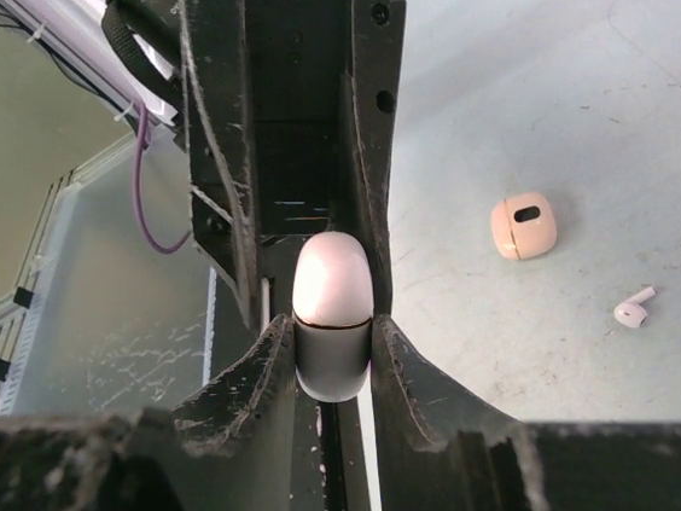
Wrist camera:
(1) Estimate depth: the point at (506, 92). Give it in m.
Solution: 0.496
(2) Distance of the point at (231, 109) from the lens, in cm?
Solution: 18.1
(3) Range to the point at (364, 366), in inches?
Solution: 5.6
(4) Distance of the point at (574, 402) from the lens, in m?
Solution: 0.324
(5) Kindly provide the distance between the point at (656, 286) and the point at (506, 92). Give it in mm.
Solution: 243
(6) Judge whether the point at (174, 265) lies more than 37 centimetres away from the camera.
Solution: yes
